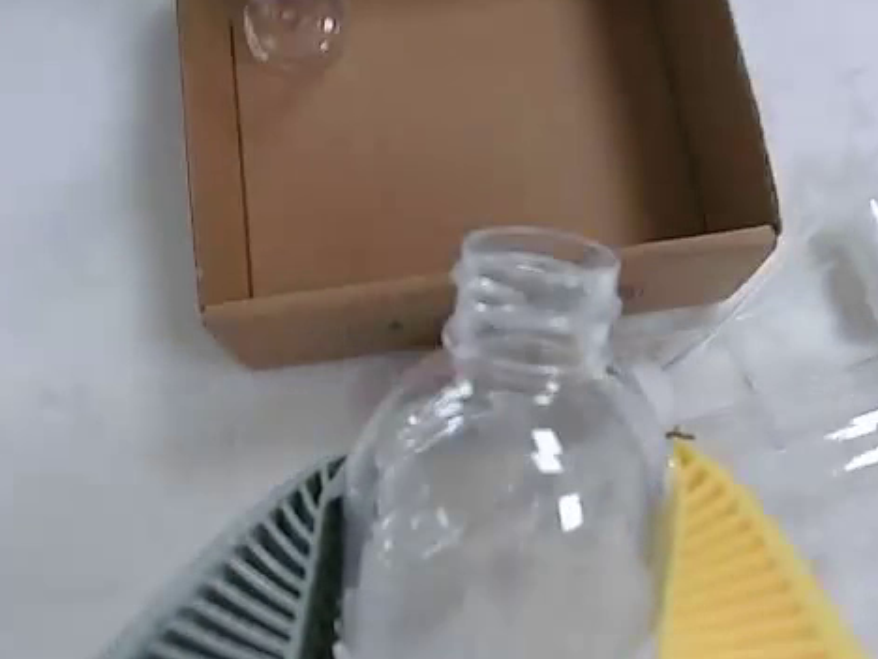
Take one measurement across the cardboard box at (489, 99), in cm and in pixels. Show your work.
Real size: about 15.9 cm
Opposite edges: (187, 141), (741, 65)
Size in pixels = sqrt((741 - 187)^2 + (141 - 65)^2) = 559 px
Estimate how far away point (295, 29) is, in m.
0.289
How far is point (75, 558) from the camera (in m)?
0.256
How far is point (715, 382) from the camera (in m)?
0.267
